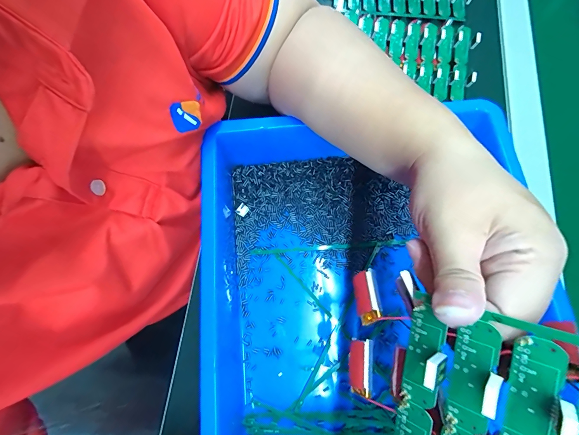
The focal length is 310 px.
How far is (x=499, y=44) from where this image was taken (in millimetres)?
437

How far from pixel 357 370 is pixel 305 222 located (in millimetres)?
182

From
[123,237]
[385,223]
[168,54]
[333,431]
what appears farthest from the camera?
[385,223]

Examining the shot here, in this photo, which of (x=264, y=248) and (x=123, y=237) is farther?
(x=264, y=248)

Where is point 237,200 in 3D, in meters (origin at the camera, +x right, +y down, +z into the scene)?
(-0.058, -0.019, 0.344)

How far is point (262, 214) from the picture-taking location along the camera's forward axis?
34.3 cm

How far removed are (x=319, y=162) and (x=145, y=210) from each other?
193mm

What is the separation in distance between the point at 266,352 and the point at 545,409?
229mm

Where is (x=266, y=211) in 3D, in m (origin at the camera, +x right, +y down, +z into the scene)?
(-0.026, -0.007, 0.344)

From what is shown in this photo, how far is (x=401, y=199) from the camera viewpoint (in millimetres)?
345

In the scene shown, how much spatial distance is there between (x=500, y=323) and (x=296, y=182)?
0.250m

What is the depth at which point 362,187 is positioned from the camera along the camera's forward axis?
1.142 ft

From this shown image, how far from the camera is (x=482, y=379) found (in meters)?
0.133

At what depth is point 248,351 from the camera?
0.303m

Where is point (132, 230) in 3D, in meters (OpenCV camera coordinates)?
(-0.123, 0.010, 0.239)

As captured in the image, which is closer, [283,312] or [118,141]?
[118,141]

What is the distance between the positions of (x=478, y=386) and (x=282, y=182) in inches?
10.30

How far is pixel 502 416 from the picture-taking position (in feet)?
0.416

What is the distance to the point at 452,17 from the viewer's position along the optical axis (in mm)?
426

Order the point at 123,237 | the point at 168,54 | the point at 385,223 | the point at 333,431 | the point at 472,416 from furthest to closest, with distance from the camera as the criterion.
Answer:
the point at 385,223, the point at 333,431, the point at 123,237, the point at 168,54, the point at 472,416

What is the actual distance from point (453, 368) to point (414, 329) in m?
0.022

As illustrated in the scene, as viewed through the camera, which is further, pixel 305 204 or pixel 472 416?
pixel 305 204

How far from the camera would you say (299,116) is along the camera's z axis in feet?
0.912
